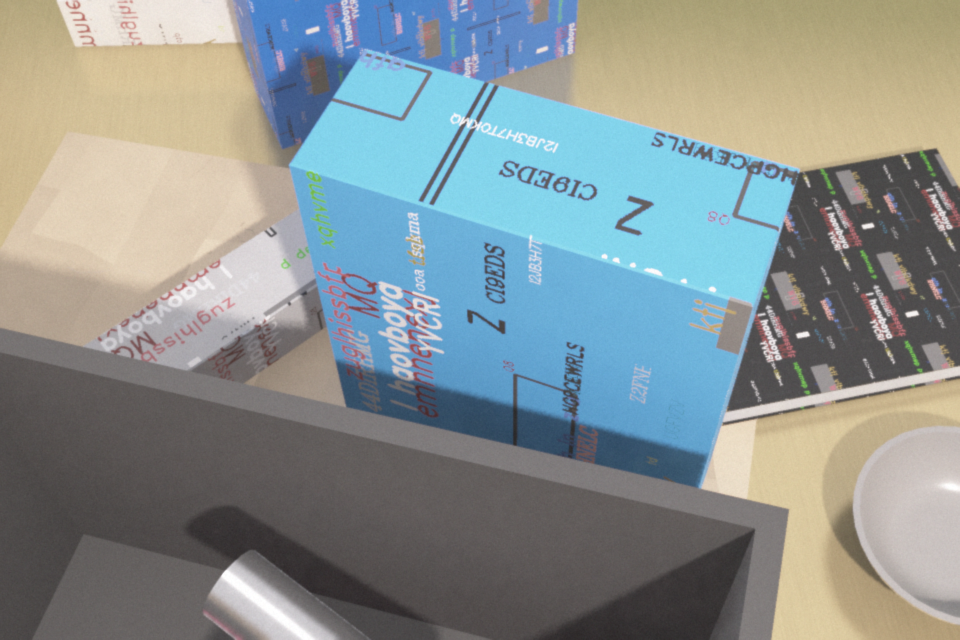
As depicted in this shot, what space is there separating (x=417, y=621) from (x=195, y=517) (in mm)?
108

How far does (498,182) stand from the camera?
1.268 ft

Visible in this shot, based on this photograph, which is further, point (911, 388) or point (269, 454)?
point (911, 388)

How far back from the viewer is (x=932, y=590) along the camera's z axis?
0.523 metres

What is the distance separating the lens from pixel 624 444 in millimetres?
457

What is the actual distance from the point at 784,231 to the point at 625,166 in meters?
0.258

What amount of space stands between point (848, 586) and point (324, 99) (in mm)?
376

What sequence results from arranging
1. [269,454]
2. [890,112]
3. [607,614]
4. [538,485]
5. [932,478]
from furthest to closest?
[890,112] > [932,478] > [607,614] > [269,454] > [538,485]

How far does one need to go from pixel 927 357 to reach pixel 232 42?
44.6 cm

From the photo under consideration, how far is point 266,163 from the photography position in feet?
2.222

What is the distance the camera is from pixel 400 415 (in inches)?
20.23

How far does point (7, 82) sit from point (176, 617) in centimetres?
37.1

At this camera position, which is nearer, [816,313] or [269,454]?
[269,454]

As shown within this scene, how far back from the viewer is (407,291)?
429 millimetres

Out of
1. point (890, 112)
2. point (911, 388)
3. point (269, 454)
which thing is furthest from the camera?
point (890, 112)

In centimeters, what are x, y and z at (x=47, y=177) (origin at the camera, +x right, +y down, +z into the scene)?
(-24.6, -8.1, 67.3)

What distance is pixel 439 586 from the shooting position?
47.8 centimetres

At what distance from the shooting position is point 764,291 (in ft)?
1.970

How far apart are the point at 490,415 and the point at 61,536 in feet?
0.670

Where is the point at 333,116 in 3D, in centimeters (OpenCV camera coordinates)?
(-5.0, -7.0, 40.5)

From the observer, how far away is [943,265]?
1.991 feet

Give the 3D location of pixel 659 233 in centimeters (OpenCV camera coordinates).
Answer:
(5.7, -2.7, 37.3)
